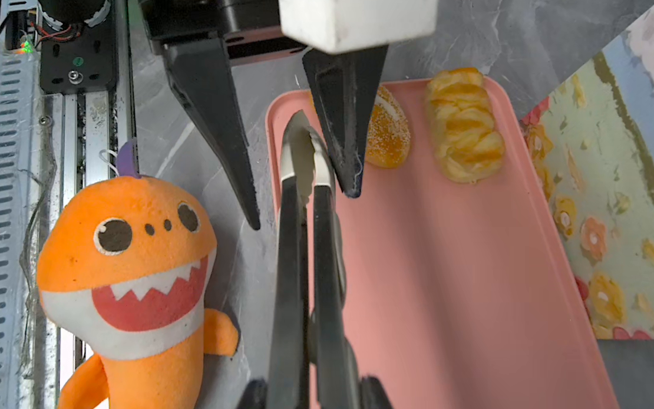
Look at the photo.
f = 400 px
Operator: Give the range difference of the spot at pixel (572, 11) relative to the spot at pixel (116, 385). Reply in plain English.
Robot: About 227 millimetres.
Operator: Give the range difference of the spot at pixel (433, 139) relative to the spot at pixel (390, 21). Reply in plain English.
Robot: About 319 millimetres.
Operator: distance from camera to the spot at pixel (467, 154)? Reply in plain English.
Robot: Close to 376 millimetres.
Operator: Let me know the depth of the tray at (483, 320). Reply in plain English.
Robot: The tray at (483, 320) sits about 377 millimetres away.
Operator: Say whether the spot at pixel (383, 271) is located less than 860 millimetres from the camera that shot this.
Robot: yes
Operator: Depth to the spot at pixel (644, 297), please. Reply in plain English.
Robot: The spot at pixel (644, 297) sits about 317 millimetres away.
